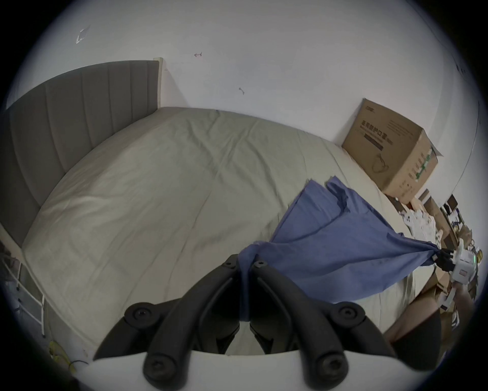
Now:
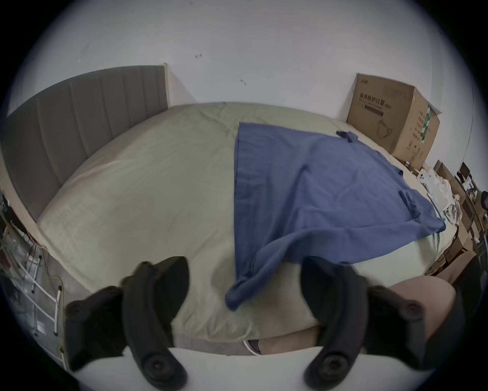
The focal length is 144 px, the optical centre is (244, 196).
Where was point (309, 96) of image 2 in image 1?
[309, 115]
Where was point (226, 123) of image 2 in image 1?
[213, 153]
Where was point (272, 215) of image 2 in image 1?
hidden
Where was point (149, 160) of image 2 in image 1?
[124, 210]
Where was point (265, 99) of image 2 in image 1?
[262, 113]
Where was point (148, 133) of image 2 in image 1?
[128, 153]
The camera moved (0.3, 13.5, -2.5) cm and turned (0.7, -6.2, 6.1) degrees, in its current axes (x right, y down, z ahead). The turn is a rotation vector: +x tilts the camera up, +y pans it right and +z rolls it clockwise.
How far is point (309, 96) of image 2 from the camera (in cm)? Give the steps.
Match in image 1: (309, 115)
Lens distortion: too large to triangulate
Depth ≈ 87.2 cm
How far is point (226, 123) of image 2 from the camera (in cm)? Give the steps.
Match in image 1: (213, 153)
Lens distortion: too large to triangulate
Depth ≈ 45.8 cm
